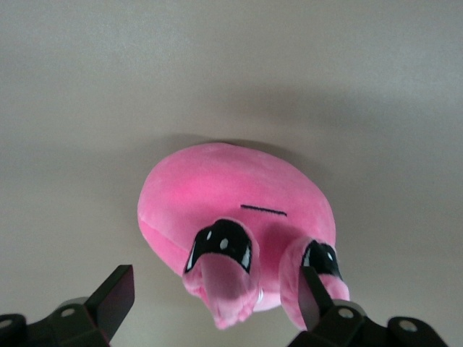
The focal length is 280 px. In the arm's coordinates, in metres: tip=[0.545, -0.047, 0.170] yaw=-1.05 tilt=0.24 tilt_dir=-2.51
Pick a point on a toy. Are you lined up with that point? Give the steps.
Toy: pixel (228, 241)
Going straight down, the gripper lands at: (216, 282)
Error right in the image ≈ 0.008 m
Error up in the image ≈ 0.026 m
Image right, in the arm's axes = (cos(yaw), sin(yaw)) = (cos(-1.05), sin(-1.05)) = (0.498, -0.867)
Image up, in the arm's axes = (-sin(yaw), cos(yaw)) = (0.867, 0.498)
Move = error right × image right + error up × image up = 0.008 × (0.498, -0.867) + 0.026 × (0.867, 0.498) = (0.027, 0.006) m
Target = tip + move = (0.545, -0.047) + (0.027, 0.006) = (0.572, -0.041) m
Length of the move = √(0.027² + 0.006²) = 0.028 m
Lined up (within 0.02 m)? 0.028 ≥ 0.02, so no
